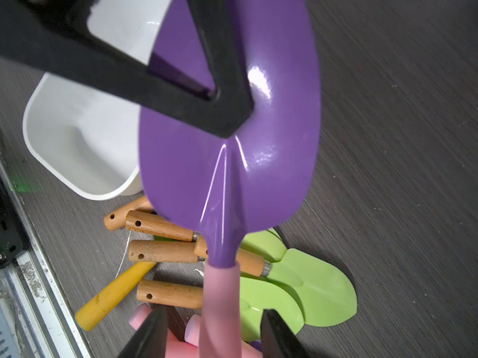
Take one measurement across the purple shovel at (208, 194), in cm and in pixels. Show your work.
True size ≈ 7.1 cm
Edges: (146, 194), (305, 194)
Size in pixels = 305 - 146 = 159 px
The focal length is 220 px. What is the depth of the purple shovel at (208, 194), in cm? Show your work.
Distance from the camera = focal length * true size / size in pixels = 220 * 7.1 / 159 = 9.8 cm
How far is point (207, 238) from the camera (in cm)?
10.3
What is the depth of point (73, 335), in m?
0.293
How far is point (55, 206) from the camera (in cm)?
31.2
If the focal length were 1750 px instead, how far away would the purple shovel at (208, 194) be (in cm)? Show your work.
Distance from the camera = focal length * true size / size in pixels = 1750 * 7.1 / 159 = 78.1 cm
